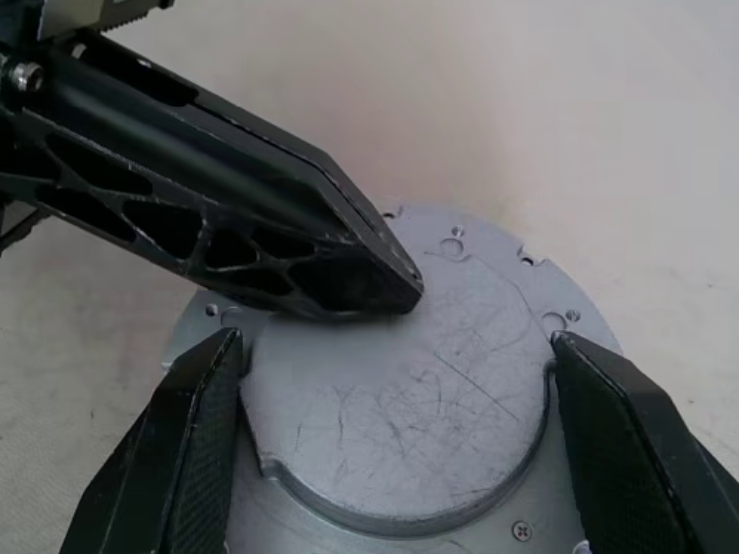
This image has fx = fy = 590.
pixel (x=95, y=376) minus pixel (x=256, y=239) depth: 56 millimeters
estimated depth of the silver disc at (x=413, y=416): 96 millimeters
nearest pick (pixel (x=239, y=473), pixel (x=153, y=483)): pixel (x=153, y=483)
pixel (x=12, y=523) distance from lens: 129 millimeters
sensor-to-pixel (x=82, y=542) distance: 61 millimeters
